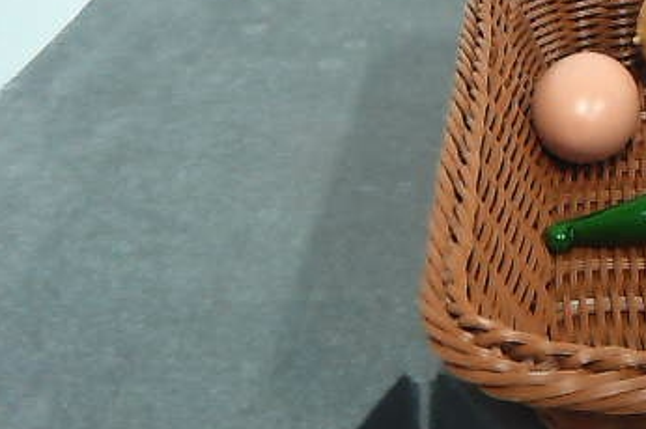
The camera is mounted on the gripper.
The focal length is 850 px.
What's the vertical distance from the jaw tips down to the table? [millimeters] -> Roughly 113 millimeters
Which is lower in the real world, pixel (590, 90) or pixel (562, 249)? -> Pixel (562, 249)
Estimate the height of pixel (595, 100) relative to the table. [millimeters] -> Roughly 46 millimeters
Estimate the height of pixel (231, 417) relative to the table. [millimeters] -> Roughly 0 millimeters
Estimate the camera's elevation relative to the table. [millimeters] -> Roughly 207 millimeters
